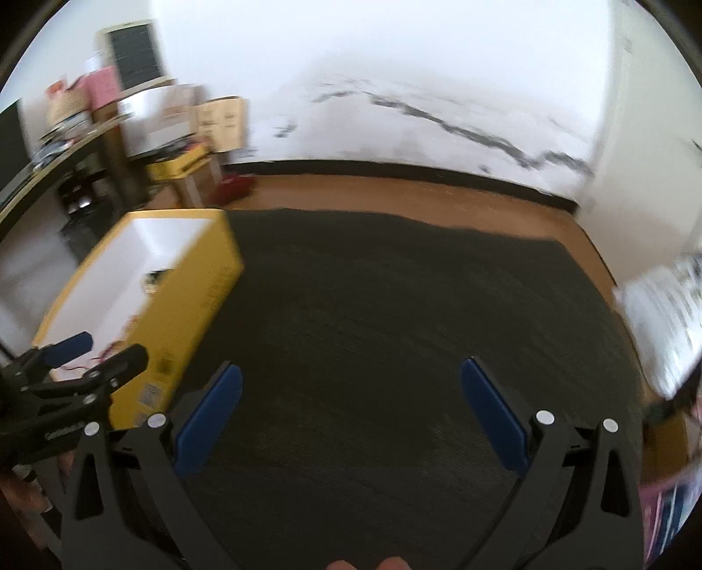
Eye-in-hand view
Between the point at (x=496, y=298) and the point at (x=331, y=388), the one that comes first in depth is the point at (x=331, y=388).
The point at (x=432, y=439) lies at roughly 0.233 meters from the camera.
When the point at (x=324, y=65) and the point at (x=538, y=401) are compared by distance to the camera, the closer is the point at (x=538, y=401).
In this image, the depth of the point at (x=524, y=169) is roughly 1.301 meters.
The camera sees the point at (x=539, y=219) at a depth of 1.310 meters.
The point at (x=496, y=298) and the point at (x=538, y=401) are 0.163 meters apart.
